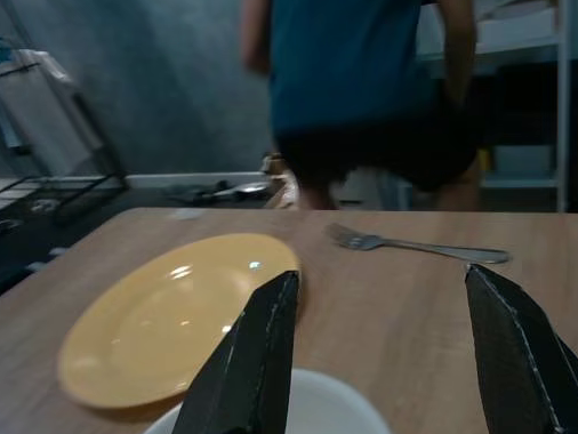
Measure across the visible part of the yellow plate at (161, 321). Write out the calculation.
Physical size: about 21.4 cm
Endpoints: (84, 406), (242, 233)
Size in pixels = sqrt((242 - 84)^2 + (406 - 233)^2) = 234 px
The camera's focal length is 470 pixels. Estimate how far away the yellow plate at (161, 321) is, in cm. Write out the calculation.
Distance from the camera = focal length * physical size / size in pixels = 470 * 21.4 / 234 = 43.0 cm
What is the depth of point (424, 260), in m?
0.424
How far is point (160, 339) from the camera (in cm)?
41.4
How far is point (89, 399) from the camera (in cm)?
35.4
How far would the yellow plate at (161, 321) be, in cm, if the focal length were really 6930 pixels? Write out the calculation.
Distance from the camera = focal length * physical size / size in pixels = 6930 * 21.4 / 234 = 633.8 cm
